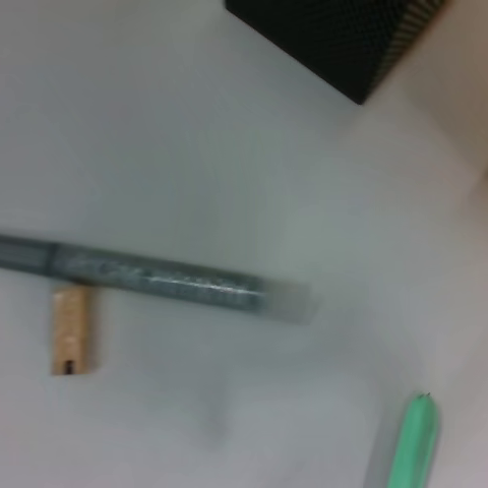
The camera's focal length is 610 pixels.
Toward the pen holder seen at (345, 31), the grey stick seen at (142, 278) must move in the image in this vertical direction: up.
Moving the eraser seen at (71, 329) over to the pen holder seen at (345, 31) requires a horizontal shift in the frame to the right.
The grey stick seen at (142, 278), as compared with the pen holder seen at (345, 31), is found further to the left in the image.
